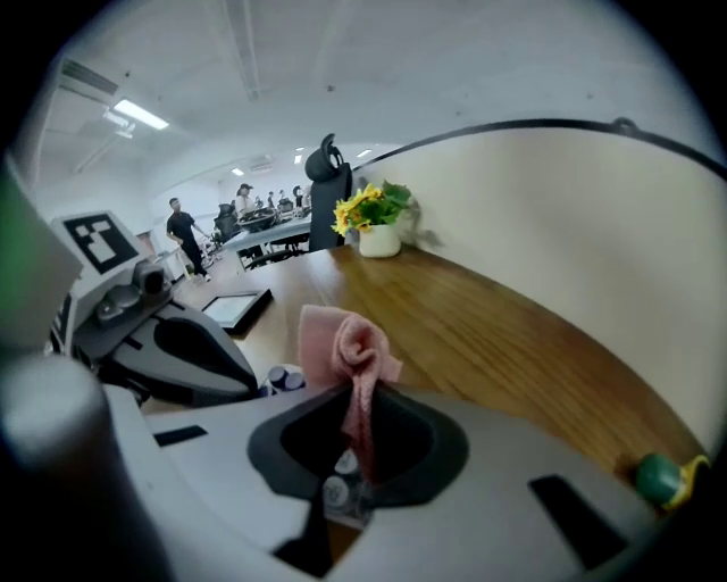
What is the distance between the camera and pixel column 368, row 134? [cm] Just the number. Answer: 274.3
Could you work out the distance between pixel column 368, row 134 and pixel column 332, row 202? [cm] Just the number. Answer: 355.2
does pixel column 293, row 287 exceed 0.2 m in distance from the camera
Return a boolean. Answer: True
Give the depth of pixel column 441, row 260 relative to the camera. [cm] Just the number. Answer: 36.4
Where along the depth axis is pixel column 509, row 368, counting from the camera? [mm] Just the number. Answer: 134
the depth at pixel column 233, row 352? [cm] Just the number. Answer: 12.3
